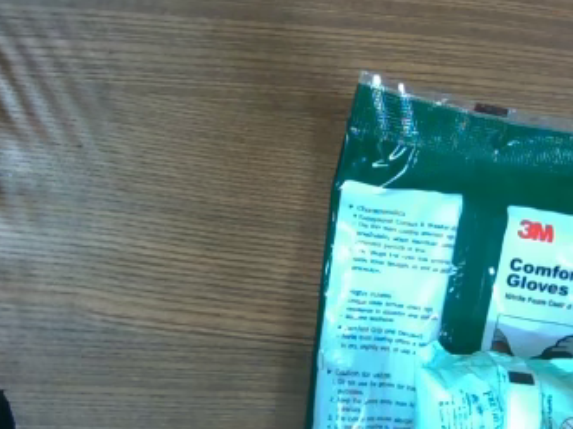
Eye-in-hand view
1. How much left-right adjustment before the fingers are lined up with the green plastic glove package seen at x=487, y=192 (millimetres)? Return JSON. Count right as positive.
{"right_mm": 65}
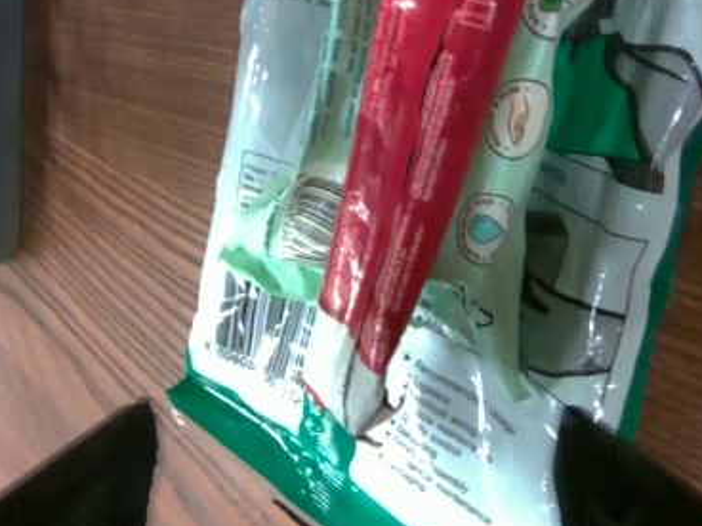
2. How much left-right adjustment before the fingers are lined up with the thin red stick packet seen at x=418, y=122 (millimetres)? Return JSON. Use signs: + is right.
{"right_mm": 10}
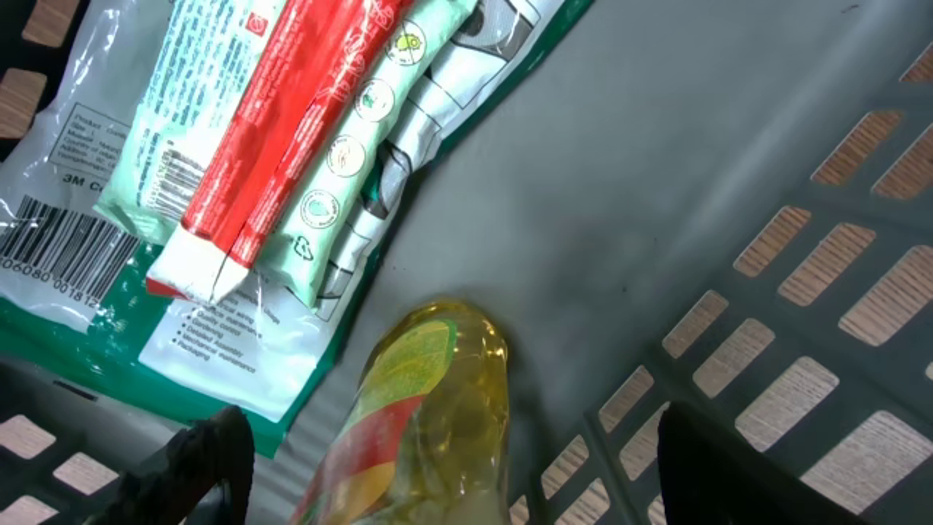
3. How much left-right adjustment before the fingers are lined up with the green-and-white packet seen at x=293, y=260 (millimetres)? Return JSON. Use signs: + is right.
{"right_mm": -58}
